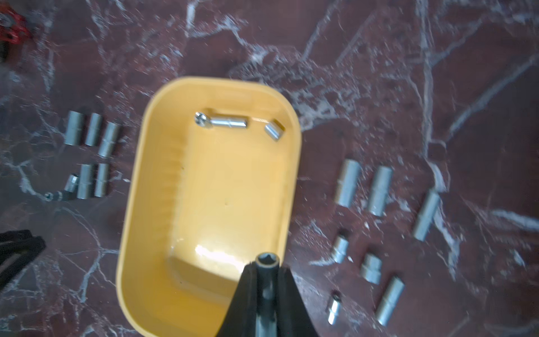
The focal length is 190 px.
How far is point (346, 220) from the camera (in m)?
0.218
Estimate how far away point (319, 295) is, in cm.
22.0
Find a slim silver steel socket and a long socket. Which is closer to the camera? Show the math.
Slim silver steel socket: pixel (75, 121), depth ≈ 28.5 cm
Long socket: pixel (382, 178), depth ≈ 19.9 cm
Comparison: 19.9 < 28.5
Closer to the camera: long socket
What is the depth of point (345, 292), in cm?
21.4
